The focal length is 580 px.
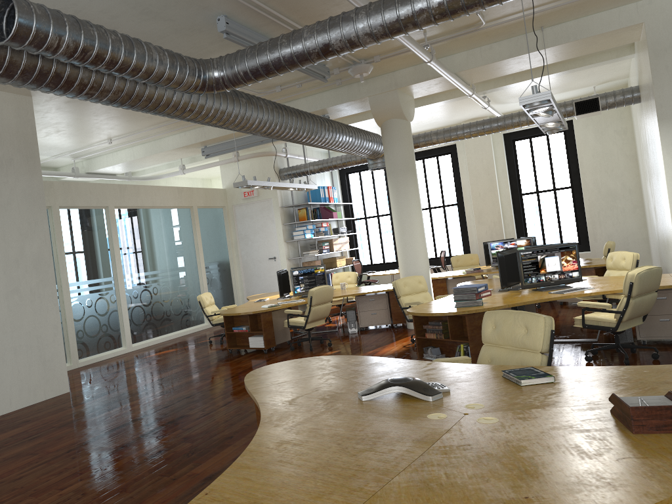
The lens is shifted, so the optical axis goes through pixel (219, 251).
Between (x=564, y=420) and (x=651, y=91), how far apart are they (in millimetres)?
7657

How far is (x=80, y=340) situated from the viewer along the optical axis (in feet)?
36.2

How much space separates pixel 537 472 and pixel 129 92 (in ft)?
15.4

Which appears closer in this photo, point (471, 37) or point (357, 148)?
point (471, 37)

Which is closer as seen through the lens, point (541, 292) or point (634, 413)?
point (634, 413)

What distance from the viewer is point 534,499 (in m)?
2.00

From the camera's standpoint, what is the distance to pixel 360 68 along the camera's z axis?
894 centimetres

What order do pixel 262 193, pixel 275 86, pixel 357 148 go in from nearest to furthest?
pixel 275 86, pixel 357 148, pixel 262 193

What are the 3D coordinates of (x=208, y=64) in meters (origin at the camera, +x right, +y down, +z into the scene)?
(-0.11, -1.87, 5.80)

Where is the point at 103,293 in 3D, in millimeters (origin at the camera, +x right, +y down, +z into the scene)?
(-2332, 835, 11662)

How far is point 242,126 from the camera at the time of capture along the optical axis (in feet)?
24.8

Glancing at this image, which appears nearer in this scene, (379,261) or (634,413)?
(634,413)

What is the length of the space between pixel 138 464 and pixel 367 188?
64.2ft

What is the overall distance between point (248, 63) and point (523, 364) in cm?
353

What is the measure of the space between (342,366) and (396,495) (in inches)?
93.1

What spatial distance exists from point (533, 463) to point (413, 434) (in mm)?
587

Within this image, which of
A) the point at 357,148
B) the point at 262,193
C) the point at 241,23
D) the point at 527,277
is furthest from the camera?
the point at 262,193

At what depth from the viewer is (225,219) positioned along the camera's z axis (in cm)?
1562

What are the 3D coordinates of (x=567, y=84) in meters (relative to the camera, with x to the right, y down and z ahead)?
(7.57, -3.64, 12.67)

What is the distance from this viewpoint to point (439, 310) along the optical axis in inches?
270

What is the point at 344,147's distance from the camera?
34.4ft

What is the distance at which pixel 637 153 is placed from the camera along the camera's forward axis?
43.4ft

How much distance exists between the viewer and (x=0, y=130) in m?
8.19
